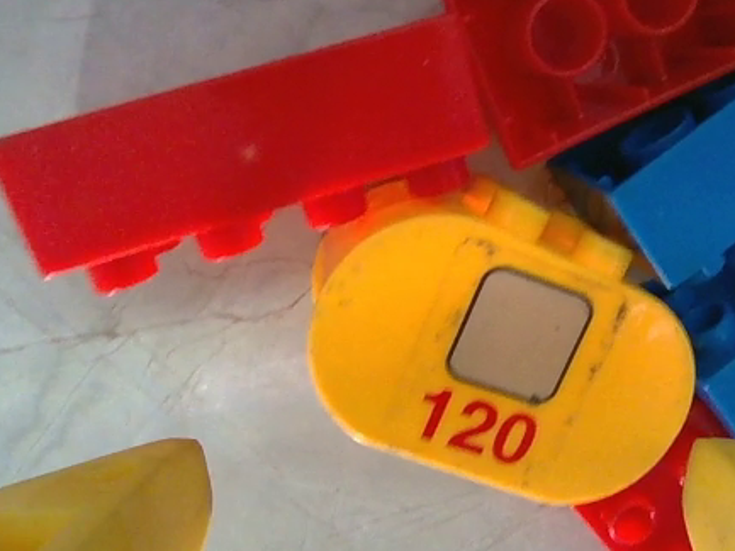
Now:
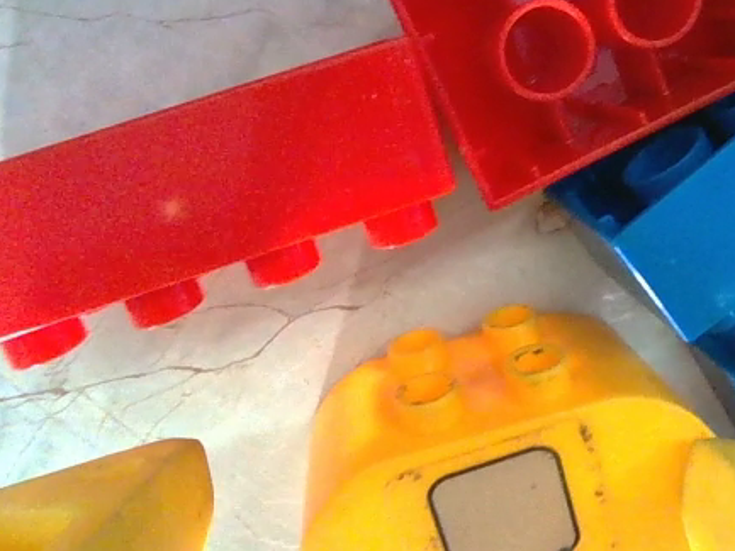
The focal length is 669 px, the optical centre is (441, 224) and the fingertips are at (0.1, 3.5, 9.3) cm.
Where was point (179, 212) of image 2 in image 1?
[255, 155]
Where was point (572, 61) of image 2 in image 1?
[587, 44]
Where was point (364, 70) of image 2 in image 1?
[415, 41]
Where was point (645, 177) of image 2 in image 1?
[640, 147]
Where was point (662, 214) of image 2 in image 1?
[653, 174]
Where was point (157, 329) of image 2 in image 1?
[217, 267]
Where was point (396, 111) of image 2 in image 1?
[441, 76]
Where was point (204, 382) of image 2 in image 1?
[242, 330]
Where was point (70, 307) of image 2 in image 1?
[156, 235]
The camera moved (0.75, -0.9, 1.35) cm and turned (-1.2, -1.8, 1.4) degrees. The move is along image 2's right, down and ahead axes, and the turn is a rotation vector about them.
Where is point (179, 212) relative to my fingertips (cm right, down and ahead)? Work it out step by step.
Match in image 1: (255, 155)
Lens distortion: small
Corrected for the turn = (255, 155) rotated by (1.2, 1.8, -1.4) degrees = (275, 146)
Disparity in x = 275 − 179 = 96 px
Pixels from centre = 275 − 441 = -166 px
Depth = (focal length × move right − pixels from centre × move ahead) / disparity = (669 × 0.75 − (-166) × 1.35) / 96 = (501.75 − (-224.1)) / 96 = 725.85 / 96 = 7.6 cm
Right of the camera = (x − centre x) × depth / focal length = (179 − 441) × 7.6 / 669 = -3.0 cm
Down from the camera = (y − centre y) × depth / focal length = (212 − 224) × 7.6 / 669 = -0.1 cm
Offset = (right, down, depth) − fingertips = (-3.0, -0.1, 7.6) − (0.1, 3.5, 9.3) = (-3.1, -3.6, -1.7) cm
Between the fingers? no
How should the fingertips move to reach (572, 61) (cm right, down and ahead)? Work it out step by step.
Match in image 1: (587, 44)
Lens distortion: small
Corrected for the turn = (587, 44) rotated by (1.2, 1.8, -1.4) degrees = (605, 24)
Disparity in y = 24 − 61 = -37 px
Pixels from centre = 24 − 224 = -200 px
Depth = (focal length × move down − pixels from centre × move ahead) / disparity = (669 × (-0.9) − (-200) × 1.35) / (-37) = (-602.1 − (-270)) / (-37) = -332.1 / (-37) = 9.0 cm
Right of the camera = (x − centre x) × depth / focal length = (572 − 441) × 9.0 / 669 = 1.8 cm
Down from the camera = (y − centre y) × depth / focal length = (61 − 224) × 9.0 / 669 = -2.2 cm
Offset = (right, down, depth) − fingertips = (1.8, -2.2, 9.0) − (0.1, 3.5, 9.3) = (1.7, -5.7, -0.3) cm
Between the fingers? no
